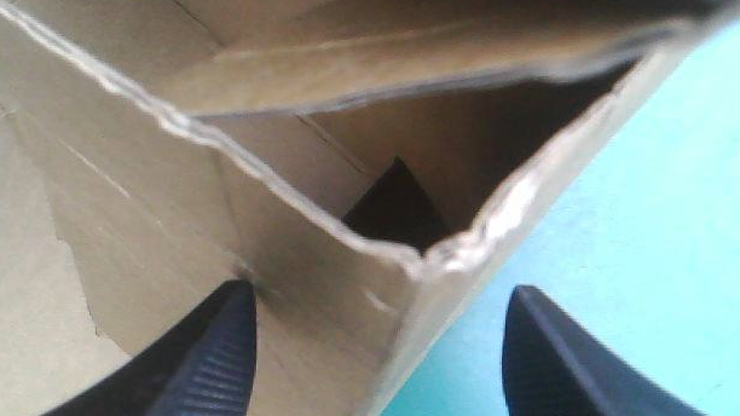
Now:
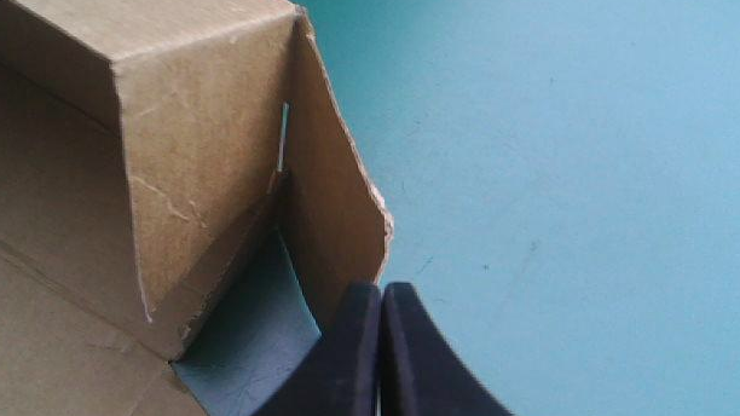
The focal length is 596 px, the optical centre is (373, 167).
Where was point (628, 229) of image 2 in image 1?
out of view
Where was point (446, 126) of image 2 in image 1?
out of view
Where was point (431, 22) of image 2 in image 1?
out of view
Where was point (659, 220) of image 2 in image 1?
out of view
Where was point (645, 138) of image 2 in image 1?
out of view
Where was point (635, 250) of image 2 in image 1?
out of view
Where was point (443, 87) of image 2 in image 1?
out of view
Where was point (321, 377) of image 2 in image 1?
on the gripper
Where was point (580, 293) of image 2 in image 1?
out of view
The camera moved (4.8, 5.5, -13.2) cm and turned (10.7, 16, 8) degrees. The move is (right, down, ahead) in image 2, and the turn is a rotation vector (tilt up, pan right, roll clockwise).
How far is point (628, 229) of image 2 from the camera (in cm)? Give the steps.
Match in image 1: out of view, so can't triangulate
Depth ≈ 41.4 cm
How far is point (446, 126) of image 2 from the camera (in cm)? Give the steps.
Match in image 1: out of view, so can't triangulate
Depth ≈ 43.5 cm
